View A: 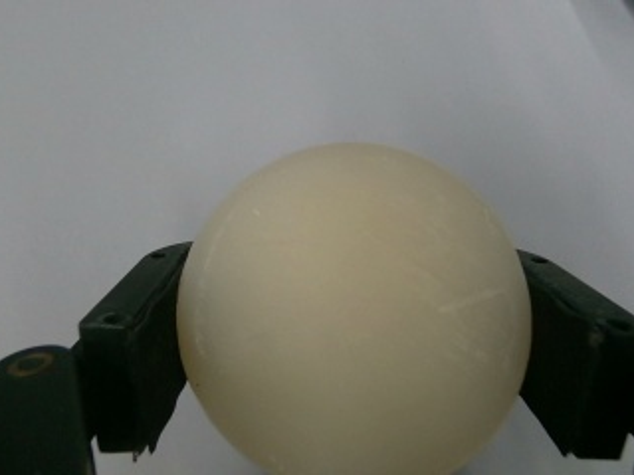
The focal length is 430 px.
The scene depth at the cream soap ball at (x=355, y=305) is 0.07 m.
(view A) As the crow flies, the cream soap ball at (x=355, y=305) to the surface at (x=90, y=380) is 0.04 m.
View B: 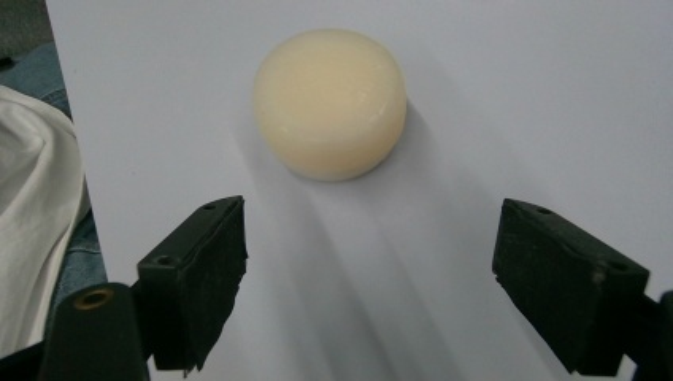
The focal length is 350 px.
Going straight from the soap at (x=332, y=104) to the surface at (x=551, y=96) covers 0.12 m.
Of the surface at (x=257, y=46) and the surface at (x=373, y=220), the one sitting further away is the surface at (x=257, y=46).
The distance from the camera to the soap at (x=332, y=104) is 0.14 m.
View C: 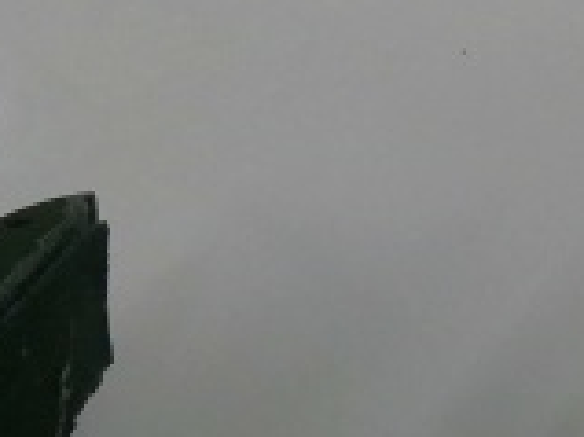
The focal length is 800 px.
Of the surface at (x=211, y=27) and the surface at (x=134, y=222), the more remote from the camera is the surface at (x=211, y=27).
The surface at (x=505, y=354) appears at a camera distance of 0.17 m.
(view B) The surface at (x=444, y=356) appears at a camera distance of 0.13 m.
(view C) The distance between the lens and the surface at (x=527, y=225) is 0.20 m.
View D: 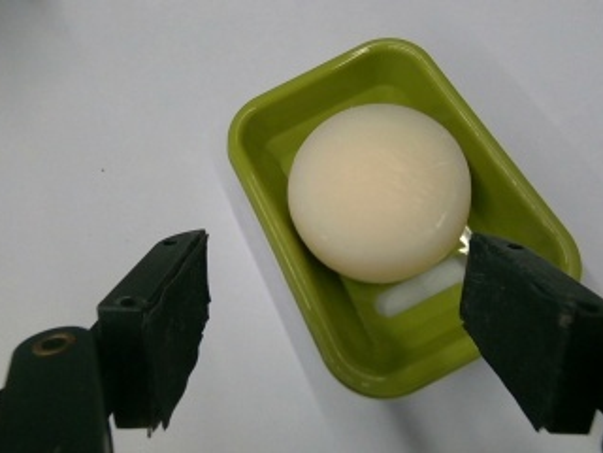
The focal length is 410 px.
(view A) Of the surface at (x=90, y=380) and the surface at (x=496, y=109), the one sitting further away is the surface at (x=496, y=109).
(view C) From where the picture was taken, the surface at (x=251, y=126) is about 0.22 m away.
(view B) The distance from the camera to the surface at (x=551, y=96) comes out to 0.17 m.
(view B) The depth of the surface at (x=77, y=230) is 0.25 m.
